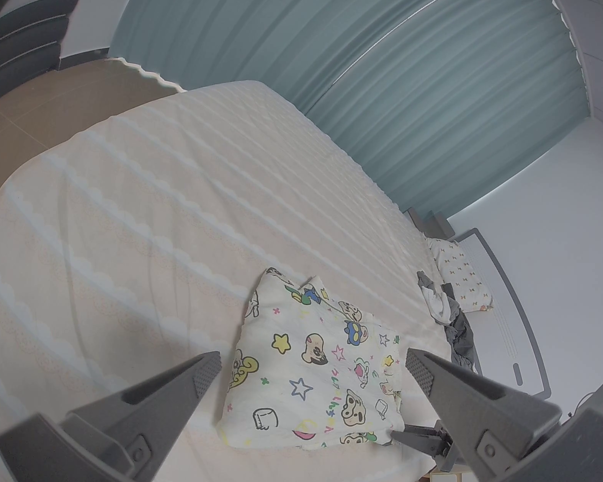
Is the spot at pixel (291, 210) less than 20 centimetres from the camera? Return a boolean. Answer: False
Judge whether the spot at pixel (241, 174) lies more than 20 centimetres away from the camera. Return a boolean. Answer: True
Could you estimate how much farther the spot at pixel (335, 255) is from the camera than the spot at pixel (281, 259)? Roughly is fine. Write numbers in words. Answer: Twelve centimetres
